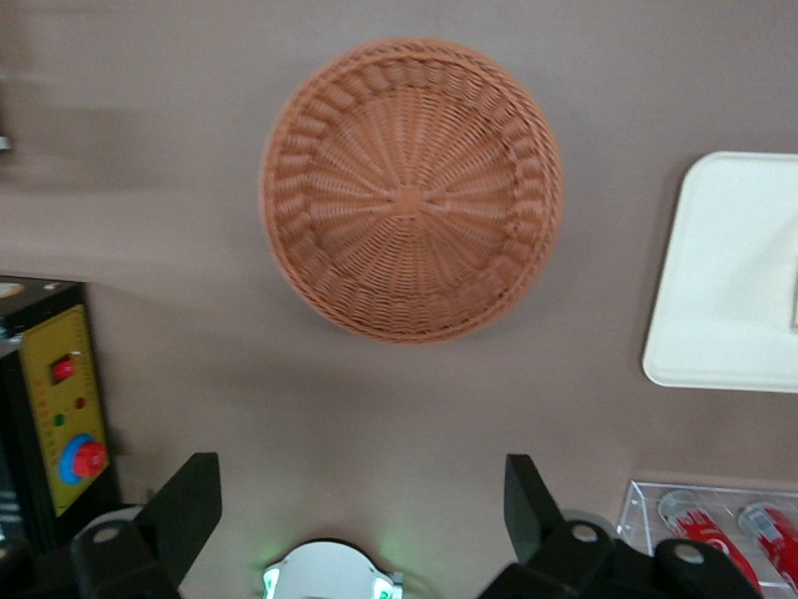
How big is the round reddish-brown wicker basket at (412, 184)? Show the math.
Physical span ≈ 28.7 cm
Opposite edges: (412, 39), (412, 342)
Span in the image = 342 − 39 = 303 px
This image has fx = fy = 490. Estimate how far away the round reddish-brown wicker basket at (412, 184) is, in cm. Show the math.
Distance = focal length × physical span / span in the image = 490 × 28.7 / 303 = 46.4 cm
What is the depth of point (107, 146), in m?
0.516
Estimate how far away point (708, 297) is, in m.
0.540
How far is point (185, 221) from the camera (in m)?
0.540
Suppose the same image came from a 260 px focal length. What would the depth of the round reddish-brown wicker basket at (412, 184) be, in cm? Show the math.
Distance = focal length × physical span / span in the image = 260 × 28.7 / 303 = 24.6 cm
